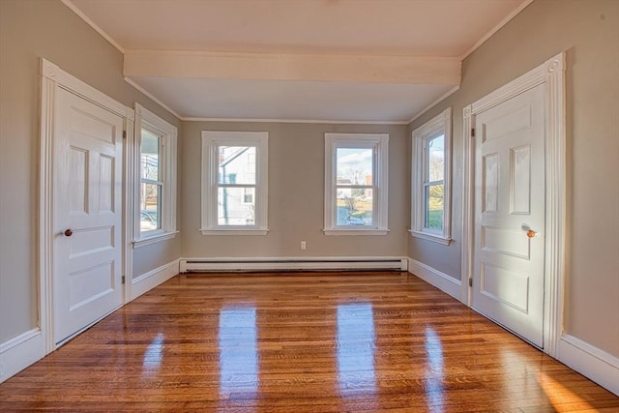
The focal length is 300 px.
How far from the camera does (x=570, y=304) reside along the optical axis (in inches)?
75.9

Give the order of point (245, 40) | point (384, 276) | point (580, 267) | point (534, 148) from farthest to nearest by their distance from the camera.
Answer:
point (384, 276)
point (245, 40)
point (534, 148)
point (580, 267)

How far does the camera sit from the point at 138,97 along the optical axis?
3.26 meters

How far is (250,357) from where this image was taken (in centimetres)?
203

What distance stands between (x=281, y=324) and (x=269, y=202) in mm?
2245

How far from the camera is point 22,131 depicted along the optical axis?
1892mm

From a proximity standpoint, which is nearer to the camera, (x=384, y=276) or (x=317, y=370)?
(x=317, y=370)

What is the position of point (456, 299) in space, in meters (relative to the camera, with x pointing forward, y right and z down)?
(3.21, 1.57, 0.99)

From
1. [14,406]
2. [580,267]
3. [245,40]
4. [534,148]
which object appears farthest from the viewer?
[245,40]

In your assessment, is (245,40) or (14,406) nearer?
(14,406)

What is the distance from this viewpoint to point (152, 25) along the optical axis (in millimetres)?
2576

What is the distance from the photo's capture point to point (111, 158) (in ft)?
9.13

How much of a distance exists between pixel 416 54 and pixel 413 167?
1.68m

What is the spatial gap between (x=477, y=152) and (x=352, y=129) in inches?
80.6

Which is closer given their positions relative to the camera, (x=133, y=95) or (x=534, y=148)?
(x=534, y=148)

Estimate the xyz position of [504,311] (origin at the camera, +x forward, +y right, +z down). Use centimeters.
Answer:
(251, 163, 88)

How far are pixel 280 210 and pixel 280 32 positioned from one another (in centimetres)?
247

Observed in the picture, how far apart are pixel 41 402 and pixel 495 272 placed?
323 centimetres

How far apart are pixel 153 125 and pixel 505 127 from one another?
368 cm

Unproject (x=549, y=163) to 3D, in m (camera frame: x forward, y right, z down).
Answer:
(2.05, 1.64, -0.29)

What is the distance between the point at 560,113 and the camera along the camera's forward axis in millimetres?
1976

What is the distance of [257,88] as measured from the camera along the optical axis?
326cm

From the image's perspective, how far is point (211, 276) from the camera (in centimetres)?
422
